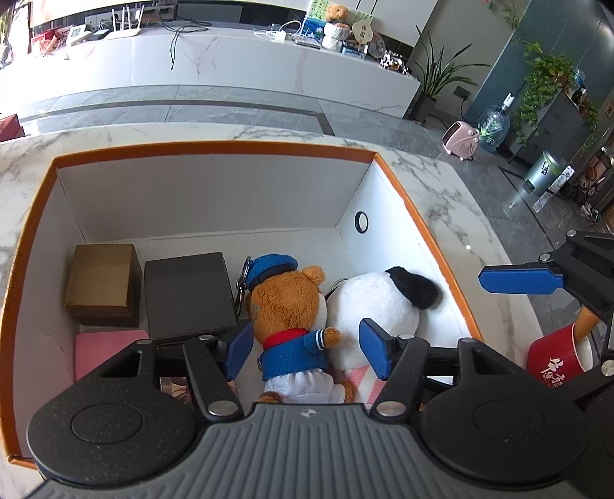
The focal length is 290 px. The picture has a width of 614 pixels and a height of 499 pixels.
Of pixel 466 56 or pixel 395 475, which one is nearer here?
pixel 395 475

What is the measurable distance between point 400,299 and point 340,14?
1.714m

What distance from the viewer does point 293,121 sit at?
1279 mm

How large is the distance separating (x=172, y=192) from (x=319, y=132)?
118.6 cm

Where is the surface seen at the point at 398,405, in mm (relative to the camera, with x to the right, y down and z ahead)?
(22, 36, 60)

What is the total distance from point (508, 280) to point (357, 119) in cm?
158.0

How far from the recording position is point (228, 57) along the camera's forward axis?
47.14 inches

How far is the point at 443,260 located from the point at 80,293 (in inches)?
11.20

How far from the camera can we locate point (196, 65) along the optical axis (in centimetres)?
118.7

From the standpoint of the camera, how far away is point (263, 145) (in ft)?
0.718

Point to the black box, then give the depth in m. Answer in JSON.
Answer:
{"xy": [188, 291], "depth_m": 0.217}

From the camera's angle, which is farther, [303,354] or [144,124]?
[144,124]

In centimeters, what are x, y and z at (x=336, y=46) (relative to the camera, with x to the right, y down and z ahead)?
(16.5, -120.8, 132.3)

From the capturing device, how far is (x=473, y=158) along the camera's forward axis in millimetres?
1775

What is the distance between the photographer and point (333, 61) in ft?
4.365

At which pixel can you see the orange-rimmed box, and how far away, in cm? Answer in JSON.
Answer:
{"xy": [215, 147], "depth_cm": 20.6}

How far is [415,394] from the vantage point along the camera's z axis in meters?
0.065

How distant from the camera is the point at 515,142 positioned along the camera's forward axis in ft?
6.496

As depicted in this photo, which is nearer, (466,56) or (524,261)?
(524,261)
